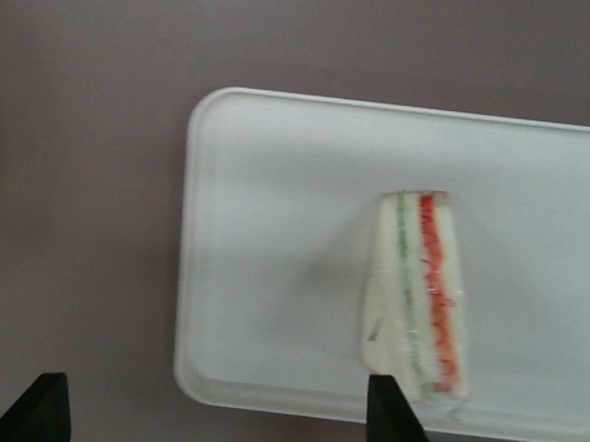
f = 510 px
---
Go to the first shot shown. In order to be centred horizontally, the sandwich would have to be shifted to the left.
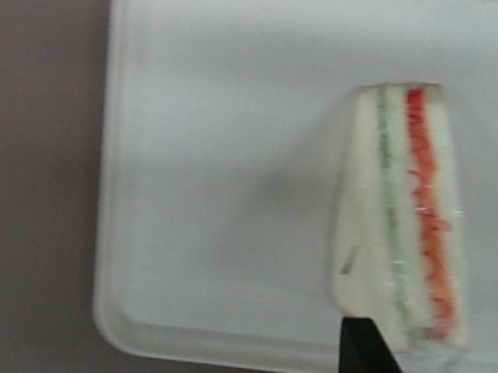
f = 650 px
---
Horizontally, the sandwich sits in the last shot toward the right.
